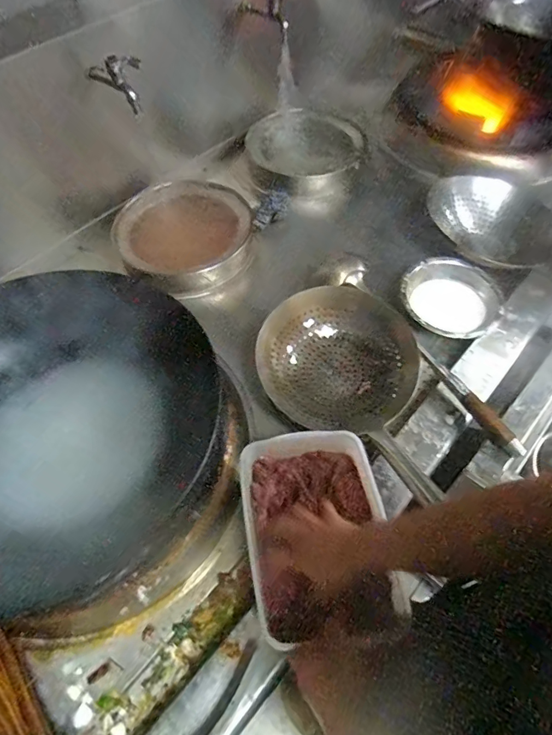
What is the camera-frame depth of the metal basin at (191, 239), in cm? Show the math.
Opposite edges: (111, 235), (253, 235)
Actual size parallel to the image plane ~ 31.8 cm
Apparent size = 253 - 111 = 142 px
Focal length ~ 430 px
Distance = focal length * actual size / apparent size = 430 * 31.8 / 142 = 96.3 cm
